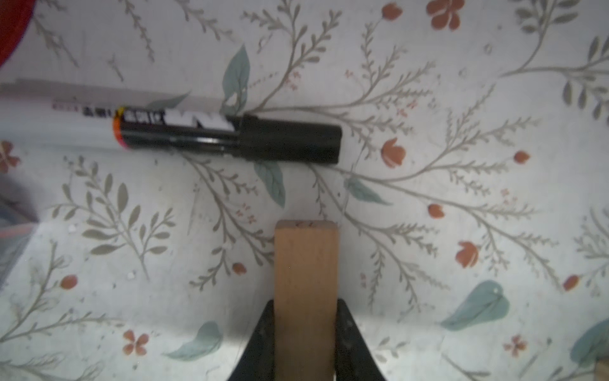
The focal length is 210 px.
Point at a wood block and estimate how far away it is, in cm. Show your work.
Location: (305, 240)
Opposite edges: (274, 300), (337, 301)
Size in pixels = sqrt((337 - 274)**2 + (301 - 300)**2) = 63 px
Actual size ~ 2.4 cm
Depth = focal length * actual size / size in pixels = 210 * 2.4 / 63 = 8.0 cm
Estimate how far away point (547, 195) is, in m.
0.097
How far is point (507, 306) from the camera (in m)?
0.101
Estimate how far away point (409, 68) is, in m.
0.092
